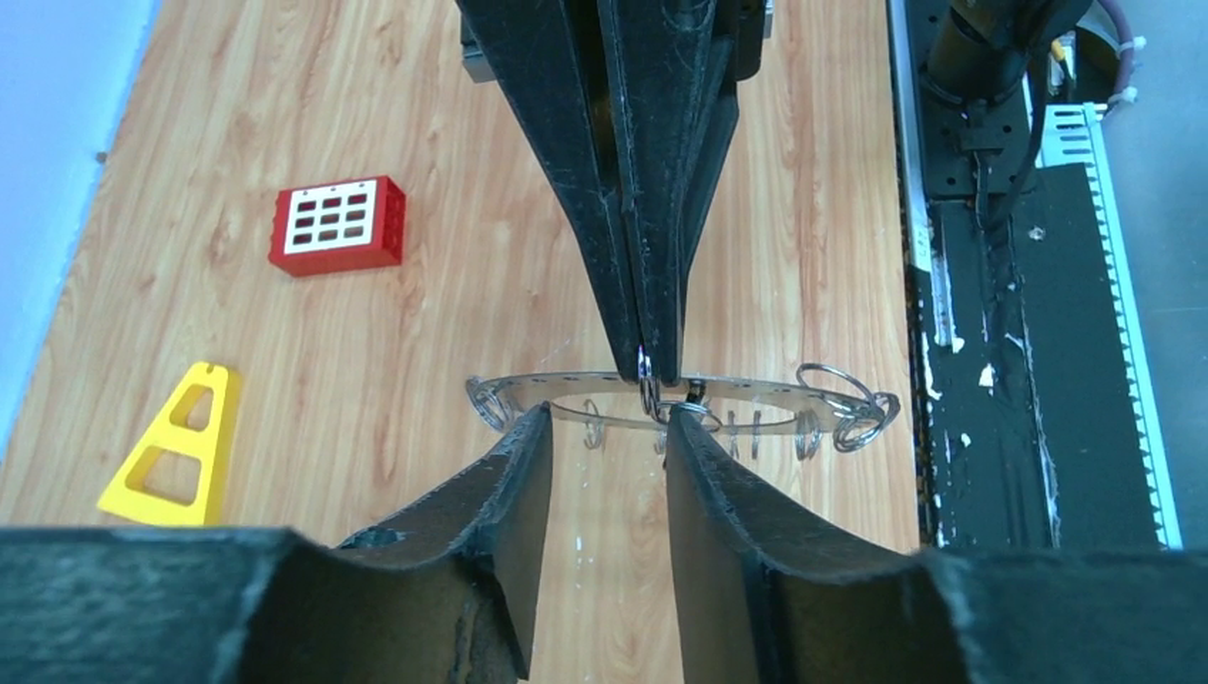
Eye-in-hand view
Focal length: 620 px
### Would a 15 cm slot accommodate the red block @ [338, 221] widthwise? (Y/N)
Y.

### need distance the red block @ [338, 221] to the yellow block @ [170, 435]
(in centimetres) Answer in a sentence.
The distance is about 20.7 cm.

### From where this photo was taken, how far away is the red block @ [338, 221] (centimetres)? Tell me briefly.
Approximately 47.5 cm.

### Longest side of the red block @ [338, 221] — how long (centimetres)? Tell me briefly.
Looks like 10.3 cm.

